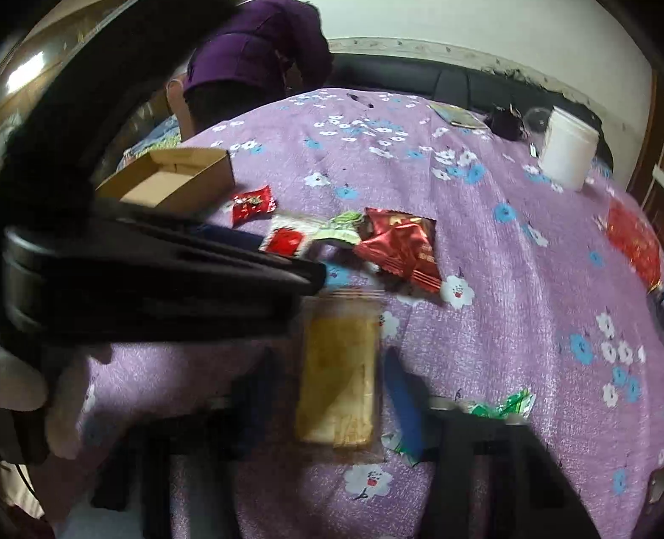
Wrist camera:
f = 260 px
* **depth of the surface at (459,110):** 42cm
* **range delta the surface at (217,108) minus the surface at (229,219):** 46cm
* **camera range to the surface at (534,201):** 21cm
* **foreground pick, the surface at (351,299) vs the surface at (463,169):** the surface at (351,299)
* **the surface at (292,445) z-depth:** 10cm
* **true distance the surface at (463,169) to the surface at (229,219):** 24cm
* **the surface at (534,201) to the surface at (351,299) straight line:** 24cm
